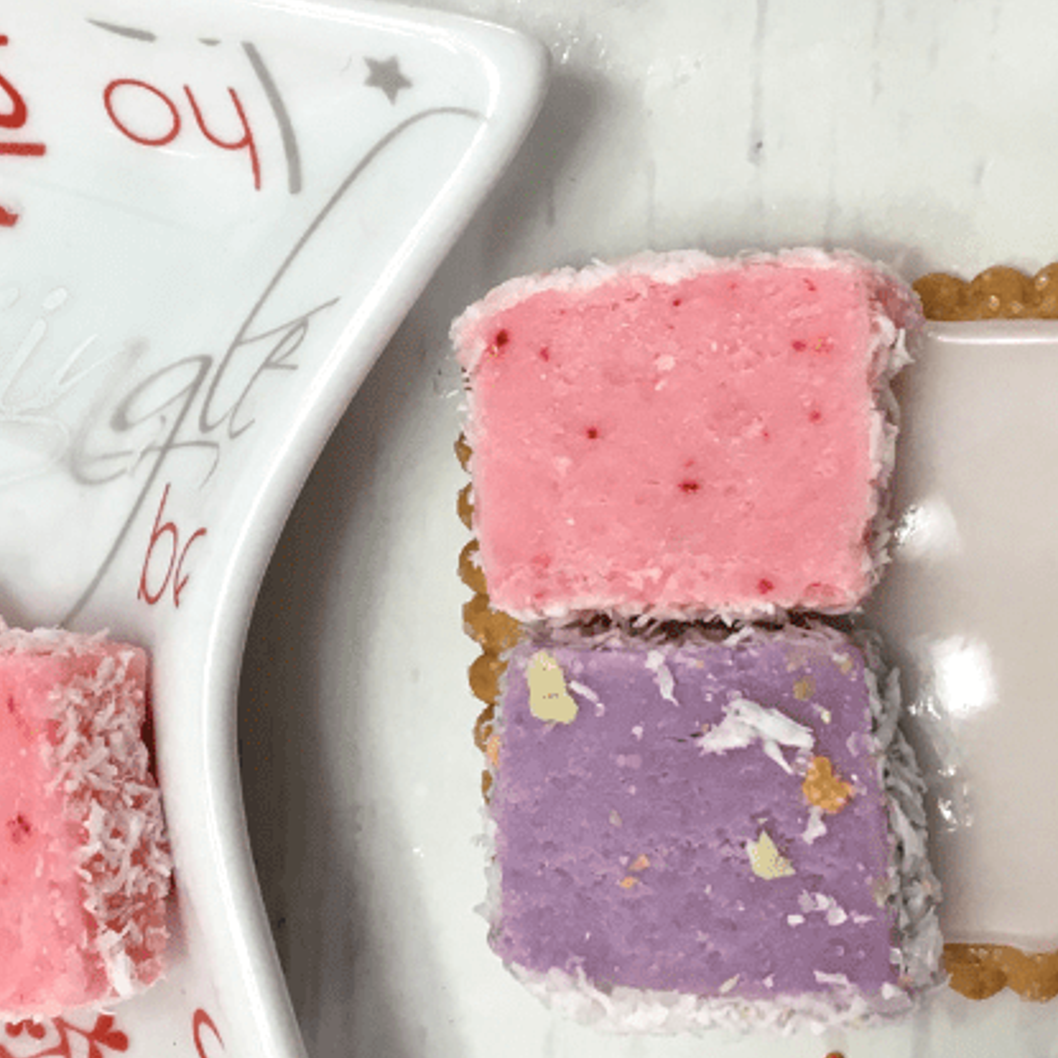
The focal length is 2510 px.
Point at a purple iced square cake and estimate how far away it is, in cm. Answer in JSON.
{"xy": [710, 829], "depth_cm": 13.5}
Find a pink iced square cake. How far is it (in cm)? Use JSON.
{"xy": [684, 437], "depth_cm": 13.4}
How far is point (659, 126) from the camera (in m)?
0.146
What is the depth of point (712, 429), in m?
0.134
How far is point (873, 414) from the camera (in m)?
0.133
